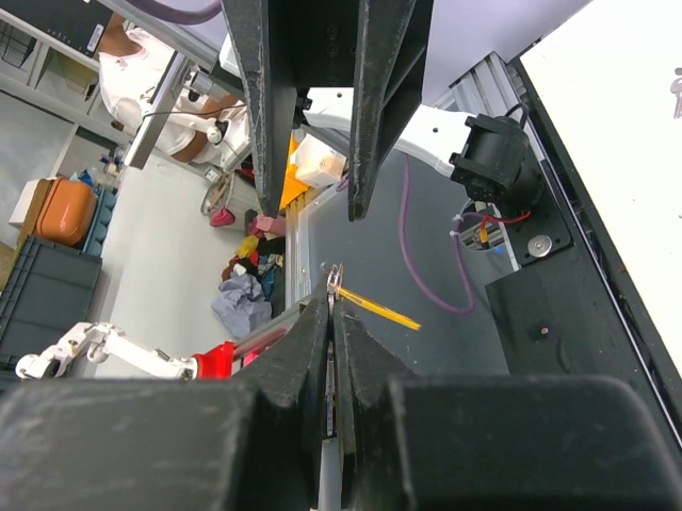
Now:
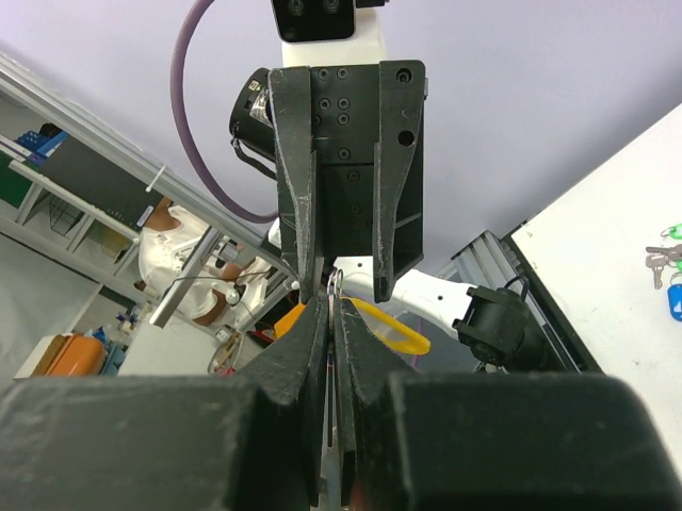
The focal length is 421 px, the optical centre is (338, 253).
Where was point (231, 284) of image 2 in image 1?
[212, 121]
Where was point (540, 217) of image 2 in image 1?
[554, 35]
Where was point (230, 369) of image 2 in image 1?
[223, 210]
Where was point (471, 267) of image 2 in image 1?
[470, 96]
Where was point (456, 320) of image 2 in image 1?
[454, 155]
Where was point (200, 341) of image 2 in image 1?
[190, 182]
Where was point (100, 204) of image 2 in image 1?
[38, 24]
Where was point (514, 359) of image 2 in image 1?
[507, 195]
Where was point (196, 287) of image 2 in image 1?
[171, 123]
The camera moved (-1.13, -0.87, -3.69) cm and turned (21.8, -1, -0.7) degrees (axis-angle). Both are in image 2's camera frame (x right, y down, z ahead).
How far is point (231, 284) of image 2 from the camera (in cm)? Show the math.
In image 1: (212, 121)
Lens distortion: small
Corrected for the turn = (212, 121) rotated by (-21.8, 1, 0.7) degrees = (226, 284)
Disparity in x = 226 − 231 = -5 px, too small to triangulate
Depth ≈ 142.5 cm
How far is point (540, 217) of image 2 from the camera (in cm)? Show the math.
In image 1: (554, 35)
Lens distortion: small
Corrected for the turn = (554, 35) rotated by (-21.8, 1, 0.7) degrees = (541, 213)
Disparity in y = 213 − 217 = -4 px, too small to triangulate
Depth ≈ 73.1 cm
